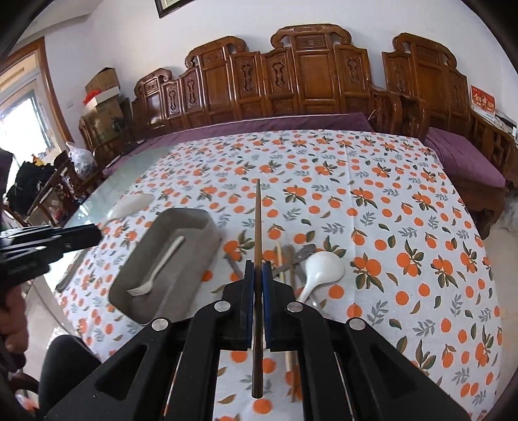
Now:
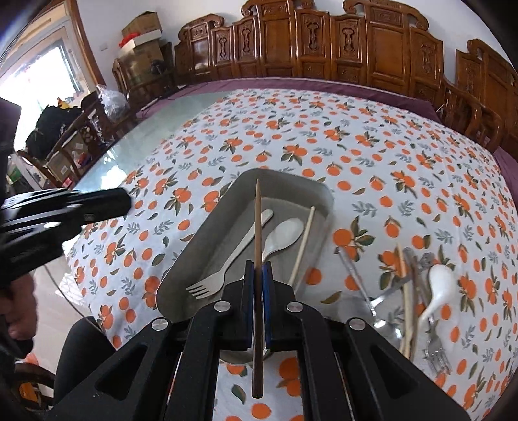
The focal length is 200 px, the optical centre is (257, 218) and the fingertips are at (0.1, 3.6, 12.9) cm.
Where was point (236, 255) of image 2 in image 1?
[158, 269]
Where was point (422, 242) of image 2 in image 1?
[304, 237]
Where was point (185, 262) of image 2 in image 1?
[124, 277]
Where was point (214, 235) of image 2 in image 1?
[144, 257]
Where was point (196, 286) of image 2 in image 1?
[133, 290]
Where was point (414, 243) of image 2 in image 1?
[295, 239]
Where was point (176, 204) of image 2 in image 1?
[127, 243]
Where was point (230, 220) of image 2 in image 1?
[156, 247]
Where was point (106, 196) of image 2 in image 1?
[81, 229]
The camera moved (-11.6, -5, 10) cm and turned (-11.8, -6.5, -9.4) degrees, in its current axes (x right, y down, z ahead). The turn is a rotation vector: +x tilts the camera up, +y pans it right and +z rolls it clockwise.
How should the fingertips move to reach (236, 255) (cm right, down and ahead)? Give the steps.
Same point in image 1: (158, 269)
Lens distortion: too large to triangulate
Depth ~ 23.9 cm
Right of the camera = (x - centre x) * depth / focal length = (236 - 257) * 23.9 / 200 = -2.5 cm
Down from the camera = (y - centre y) * depth / focal length = (255 - 218) * 23.9 / 200 = 4.4 cm
From the fingertips = (right, down, depth) - fingertips = (-2.5, 4.4, 23.9) - (0.1, 3.6, 12.9) = (-2.6, 0.8, 11.0) cm
Between the fingers? no
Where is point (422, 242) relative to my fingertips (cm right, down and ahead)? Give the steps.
Same point in image 1: (304, 237)
Lens distortion: too large to triangulate
Depth ~ 20.4 cm
Right of the camera ~ 22.5 cm
Down from the camera ~ 3.2 cm
From the fingertips = (right, down, depth) - fingertips = (22.5, 3.2, 20.4) - (0.1, 3.6, 12.9) = (22.4, -0.4, 7.5) cm
Between the fingers? no
